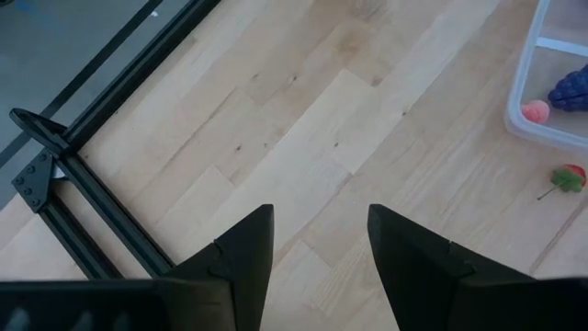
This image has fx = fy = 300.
### Distance the end effector must still advance to come level with the small pink toy fruit at pixel x=536, y=109? Report lengths in cm. Tell me briefly.
Looks like 19.7 centimetres.

### I need to center on the small pink toy fruit at pixel x=536, y=109. Shift left or right? Tell me briefly.
The small pink toy fruit at pixel x=536, y=109? right.

### Up-down offset from the TCP line to the small pink toy fruit at pixel x=536, y=109, per the wrist camera? Report lengths in cm. Tell me briefly.
I'd say 1.0 centimetres up.

